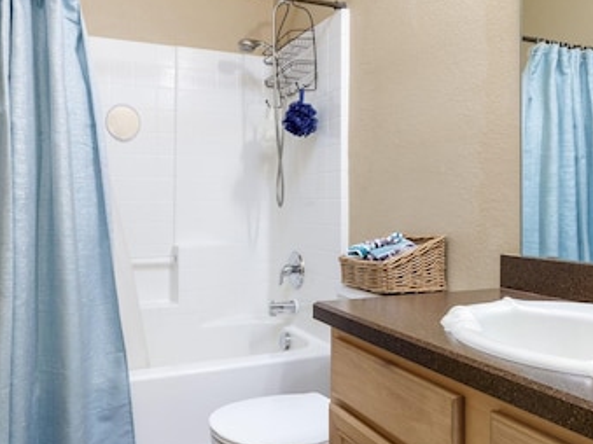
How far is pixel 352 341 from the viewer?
42.3 inches

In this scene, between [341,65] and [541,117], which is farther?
[341,65]

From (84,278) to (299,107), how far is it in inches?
43.4

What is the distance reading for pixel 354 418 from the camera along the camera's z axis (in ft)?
3.52

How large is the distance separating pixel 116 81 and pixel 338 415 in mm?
2018

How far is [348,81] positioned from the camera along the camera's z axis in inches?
81.5

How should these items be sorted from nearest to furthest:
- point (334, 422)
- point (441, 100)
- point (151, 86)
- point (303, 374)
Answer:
point (334, 422)
point (441, 100)
point (303, 374)
point (151, 86)

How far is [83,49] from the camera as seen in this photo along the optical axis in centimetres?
177

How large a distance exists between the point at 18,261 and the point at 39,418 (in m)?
0.54

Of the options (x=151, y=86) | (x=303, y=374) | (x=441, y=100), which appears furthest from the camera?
(x=151, y=86)

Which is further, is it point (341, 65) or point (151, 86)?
point (151, 86)

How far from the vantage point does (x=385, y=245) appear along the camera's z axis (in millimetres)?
1531

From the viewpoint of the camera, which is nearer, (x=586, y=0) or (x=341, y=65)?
(x=586, y=0)

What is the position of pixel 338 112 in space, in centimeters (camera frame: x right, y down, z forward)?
(17, -46, 210)

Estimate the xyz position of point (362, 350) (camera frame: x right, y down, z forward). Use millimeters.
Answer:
(130, 253, 1035)

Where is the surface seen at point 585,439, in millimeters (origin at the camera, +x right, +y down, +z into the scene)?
(331, 249, 615)

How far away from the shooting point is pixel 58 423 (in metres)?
1.69

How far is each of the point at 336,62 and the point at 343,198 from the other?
57cm

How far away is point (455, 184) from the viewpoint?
1.52 m

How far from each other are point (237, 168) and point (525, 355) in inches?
86.2

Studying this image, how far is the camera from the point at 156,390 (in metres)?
1.86

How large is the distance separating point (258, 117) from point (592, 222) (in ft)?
6.28

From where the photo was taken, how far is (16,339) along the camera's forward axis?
1.59 metres
